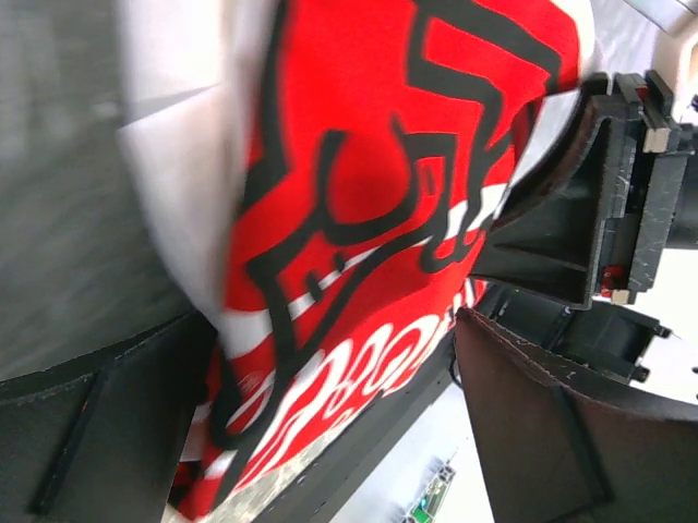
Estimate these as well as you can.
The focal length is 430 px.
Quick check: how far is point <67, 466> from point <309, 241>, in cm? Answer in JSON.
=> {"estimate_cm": 6.9}
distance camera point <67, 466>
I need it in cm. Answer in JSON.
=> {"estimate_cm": 7.5}
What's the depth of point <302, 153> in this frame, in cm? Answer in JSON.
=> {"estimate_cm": 10.2}
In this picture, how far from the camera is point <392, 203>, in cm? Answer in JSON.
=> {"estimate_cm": 12.4}
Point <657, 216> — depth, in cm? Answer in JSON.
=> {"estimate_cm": 18.5}
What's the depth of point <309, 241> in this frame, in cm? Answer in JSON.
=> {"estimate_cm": 11.3}
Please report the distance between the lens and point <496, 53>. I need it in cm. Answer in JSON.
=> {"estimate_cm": 13.2}
